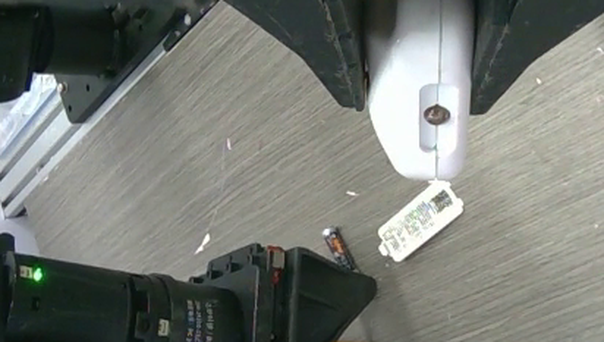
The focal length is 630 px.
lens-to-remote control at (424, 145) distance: 12.6 cm
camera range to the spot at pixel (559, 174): 30.6 cm
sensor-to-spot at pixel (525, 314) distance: 32.6 cm
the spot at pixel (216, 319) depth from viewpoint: 31.1 cm
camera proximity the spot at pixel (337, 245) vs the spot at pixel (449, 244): the spot at pixel (449, 244)
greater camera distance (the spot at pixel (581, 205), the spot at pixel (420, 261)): the spot at pixel (420, 261)
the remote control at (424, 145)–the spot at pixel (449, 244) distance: 24.3 cm
